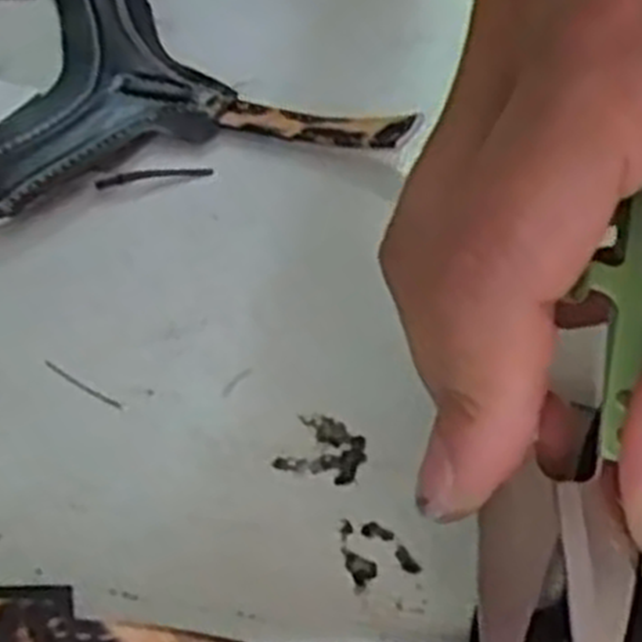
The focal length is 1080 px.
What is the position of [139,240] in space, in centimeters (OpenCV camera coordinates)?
(-4.2, -1.9, 25.1)

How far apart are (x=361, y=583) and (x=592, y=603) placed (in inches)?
1.50

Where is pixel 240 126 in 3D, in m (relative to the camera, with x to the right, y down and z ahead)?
(-0.021, -0.050, 0.278)

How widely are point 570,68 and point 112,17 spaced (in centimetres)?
20.7

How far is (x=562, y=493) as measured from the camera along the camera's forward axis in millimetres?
169

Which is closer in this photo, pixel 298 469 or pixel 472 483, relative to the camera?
pixel 472 483

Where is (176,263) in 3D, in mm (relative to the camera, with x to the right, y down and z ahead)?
(-32, -13, 244)

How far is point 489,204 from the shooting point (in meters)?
0.147

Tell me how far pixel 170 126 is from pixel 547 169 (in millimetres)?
153

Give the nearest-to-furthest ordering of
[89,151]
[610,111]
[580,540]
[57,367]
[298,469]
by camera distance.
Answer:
[610,111] < [580,540] < [298,469] < [57,367] < [89,151]

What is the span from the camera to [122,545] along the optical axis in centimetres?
18.7

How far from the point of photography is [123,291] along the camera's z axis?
0.776 feet

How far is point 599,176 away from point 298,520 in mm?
81

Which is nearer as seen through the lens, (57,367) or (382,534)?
(382,534)

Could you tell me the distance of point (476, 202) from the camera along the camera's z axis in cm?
14.8

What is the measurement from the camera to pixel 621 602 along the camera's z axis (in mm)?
163

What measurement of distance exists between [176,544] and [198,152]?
0.391ft

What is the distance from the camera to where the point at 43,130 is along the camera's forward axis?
0.274 metres

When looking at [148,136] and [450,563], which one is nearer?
[450,563]

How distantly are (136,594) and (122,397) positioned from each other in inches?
1.80

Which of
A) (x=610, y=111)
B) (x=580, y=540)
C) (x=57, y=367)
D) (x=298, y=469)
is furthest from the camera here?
(x=57, y=367)

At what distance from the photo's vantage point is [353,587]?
0.178m

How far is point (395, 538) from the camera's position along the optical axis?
184mm
